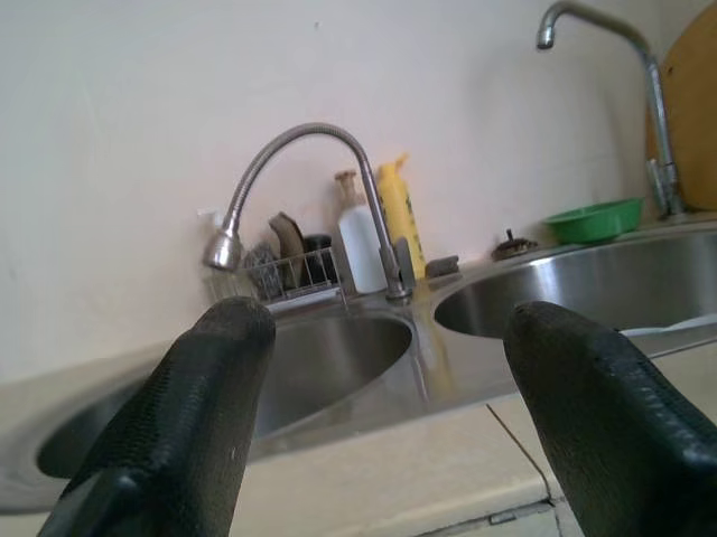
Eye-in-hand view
**distance the point at <663, 26> and the point at <510, 463>
(a) 158.5 cm
(b) 297.7 cm
(c) 84.3 cm**
(c) 84.3 cm

**Give me the depth of the point at <383, 263>.
(a) 64.7 cm
(b) 39.2 cm
(c) 106.9 cm
(d) 23.7 cm**
(a) 64.7 cm

**Is the point at <588, 323> nearer than 10 cm to the camera or not?
(a) Yes
(b) No**
(a) Yes

**What's the range from the camera to the point at <633, 197>?
(a) 288.9 cm
(b) 121.2 cm
(c) 78.5 cm
(d) 187.1 cm**
(c) 78.5 cm

**How far is the point at <510, 463> from where the picture was taken?
(a) 10.9 cm
(b) 34.9 cm
(c) 19.5 cm**
(c) 19.5 cm

**Tell me which of the point at <663, 26> and the point at <94, 414> is more distant from the lens.
(a) the point at <663, 26>
(b) the point at <94, 414>**
(a) the point at <663, 26>

**Measure the point at <259, 512> to the point at <94, 414>, straight line.
(a) 181.1 cm
(b) 39.1 cm
(c) 84.1 cm
(d) 389.8 cm**
(b) 39.1 cm

**Is the point at <259, 512> at less than 15 cm from the camera?
(a) Yes
(b) No**
(b) No

